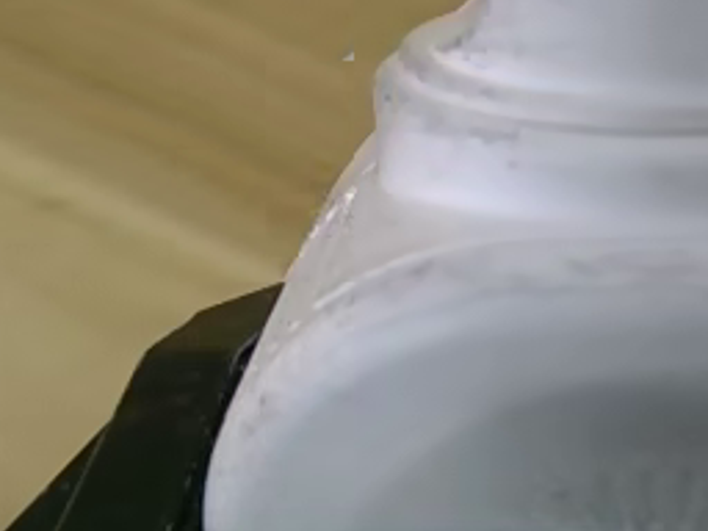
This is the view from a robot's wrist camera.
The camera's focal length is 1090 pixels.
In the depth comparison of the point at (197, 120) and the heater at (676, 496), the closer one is the heater at (676, 496).
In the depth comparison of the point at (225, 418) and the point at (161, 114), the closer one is the point at (225, 418).
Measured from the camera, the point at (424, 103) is 66 mm away.
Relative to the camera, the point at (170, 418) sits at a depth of 74 mm.
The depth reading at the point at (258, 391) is 64 mm.
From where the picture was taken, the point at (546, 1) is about 61 mm away.
